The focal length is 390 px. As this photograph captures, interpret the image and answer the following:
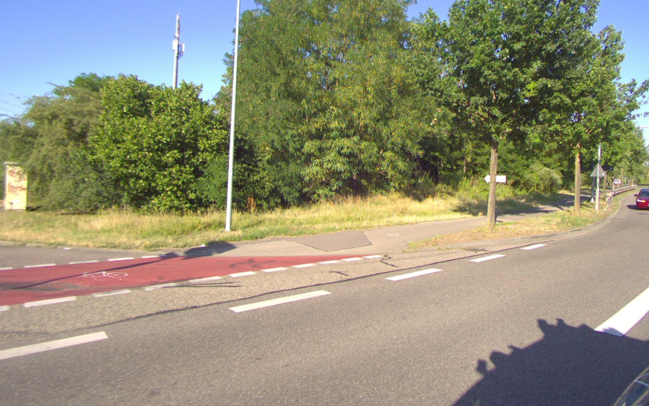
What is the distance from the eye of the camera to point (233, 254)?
972 cm

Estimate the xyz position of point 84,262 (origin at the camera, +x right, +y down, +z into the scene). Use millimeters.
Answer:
(-5012, 1184, 8301)

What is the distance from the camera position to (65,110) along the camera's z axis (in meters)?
15.3

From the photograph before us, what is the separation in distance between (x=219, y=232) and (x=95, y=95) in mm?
9033

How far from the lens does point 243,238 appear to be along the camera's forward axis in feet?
37.9

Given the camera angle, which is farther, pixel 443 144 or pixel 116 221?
pixel 443 144

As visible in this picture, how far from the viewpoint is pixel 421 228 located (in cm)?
1393

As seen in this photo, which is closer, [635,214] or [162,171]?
[162,171]

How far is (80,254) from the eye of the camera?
30.5ft

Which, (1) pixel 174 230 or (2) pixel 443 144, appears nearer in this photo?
(1) pixel 174 230

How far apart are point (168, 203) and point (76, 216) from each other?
3520 mm

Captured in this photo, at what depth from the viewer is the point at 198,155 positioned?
15.7 metres

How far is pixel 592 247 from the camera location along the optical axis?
1060 centimetres

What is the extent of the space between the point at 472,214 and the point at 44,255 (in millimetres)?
16491

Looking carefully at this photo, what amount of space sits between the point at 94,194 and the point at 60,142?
11.1 feet

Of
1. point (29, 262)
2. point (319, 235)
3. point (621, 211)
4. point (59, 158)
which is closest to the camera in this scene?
point (29, 262)

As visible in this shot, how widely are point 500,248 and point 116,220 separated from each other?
1172 centimetres

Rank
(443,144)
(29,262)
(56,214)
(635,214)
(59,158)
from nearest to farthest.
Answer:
(29,262) → (59,158) → (56,214) → (635,214) → (443,144)

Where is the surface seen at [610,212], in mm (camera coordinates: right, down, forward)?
(15530, 509, 20639)

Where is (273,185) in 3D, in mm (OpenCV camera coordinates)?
(-2289, -752, 17491)

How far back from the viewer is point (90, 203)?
53.2 feet

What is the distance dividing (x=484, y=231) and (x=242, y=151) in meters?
11.3

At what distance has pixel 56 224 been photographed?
509 inches
